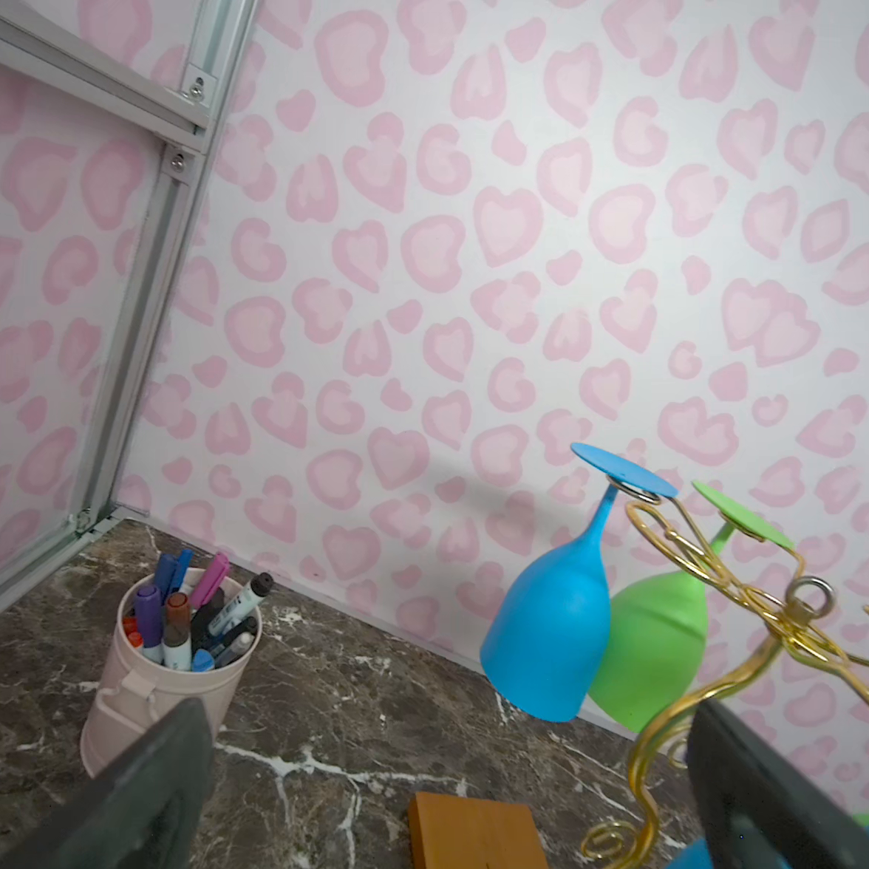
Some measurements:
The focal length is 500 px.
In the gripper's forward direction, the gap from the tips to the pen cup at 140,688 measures 14.7 centimeters.
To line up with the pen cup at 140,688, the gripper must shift left.
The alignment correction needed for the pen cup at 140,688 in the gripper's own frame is 18.9 centimeters to the left and 17.7 centimeters down.
